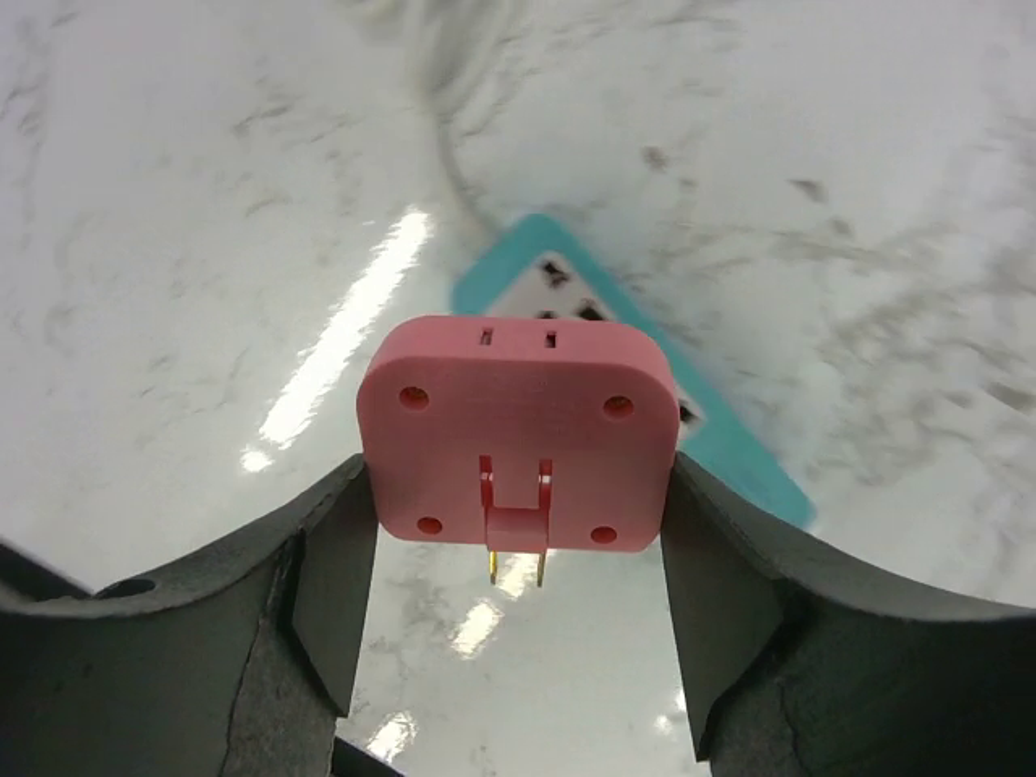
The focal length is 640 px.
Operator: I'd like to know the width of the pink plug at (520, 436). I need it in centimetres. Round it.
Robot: Close to 6 centimetres.
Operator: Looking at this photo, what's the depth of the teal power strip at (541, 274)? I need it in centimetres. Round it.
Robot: Looks like 22 centimetres.
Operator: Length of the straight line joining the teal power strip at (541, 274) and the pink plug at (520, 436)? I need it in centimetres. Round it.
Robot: It comes to 11 centimetres.
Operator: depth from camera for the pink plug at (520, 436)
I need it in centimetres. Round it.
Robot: It's roughly 13 centimetres from the lens.
